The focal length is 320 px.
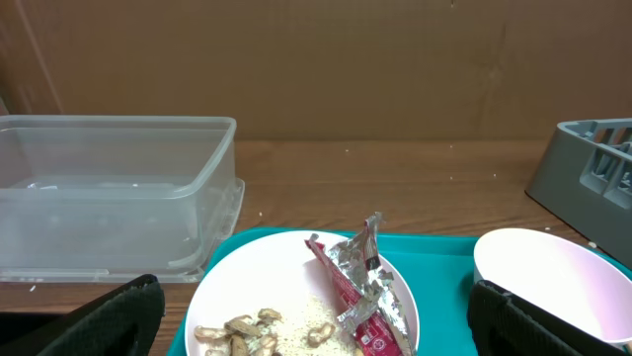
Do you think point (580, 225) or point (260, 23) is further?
point (260, 23)

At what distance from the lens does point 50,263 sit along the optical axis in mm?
309

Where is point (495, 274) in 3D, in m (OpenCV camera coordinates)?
(0.170, 0.091, 0.305)

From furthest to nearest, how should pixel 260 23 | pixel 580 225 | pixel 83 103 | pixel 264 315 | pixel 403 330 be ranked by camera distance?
pixel 83 103
pixel 260 23
pixel 580 225
pixel 264 315
pixel 403 330

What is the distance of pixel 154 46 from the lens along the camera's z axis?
529 millimetres

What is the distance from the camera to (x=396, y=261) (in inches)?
13.31

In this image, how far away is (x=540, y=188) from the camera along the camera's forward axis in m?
0.441

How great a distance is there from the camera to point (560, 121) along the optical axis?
0.623m

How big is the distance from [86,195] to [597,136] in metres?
0.617

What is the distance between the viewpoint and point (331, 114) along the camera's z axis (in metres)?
0.598

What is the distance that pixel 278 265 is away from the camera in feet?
1.053

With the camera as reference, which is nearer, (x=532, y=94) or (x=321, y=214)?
(x=321, y=214)

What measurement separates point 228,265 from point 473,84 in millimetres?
526

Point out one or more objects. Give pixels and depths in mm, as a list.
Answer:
- red-and-silver wrapper [355, 290]: 248 mm

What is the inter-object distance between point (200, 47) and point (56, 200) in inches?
14.13

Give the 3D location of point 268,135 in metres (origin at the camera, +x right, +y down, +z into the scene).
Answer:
(-0.094, -0.083, 0.615)

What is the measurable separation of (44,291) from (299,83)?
44.6 cm

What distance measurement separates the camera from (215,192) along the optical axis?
1.097 feet
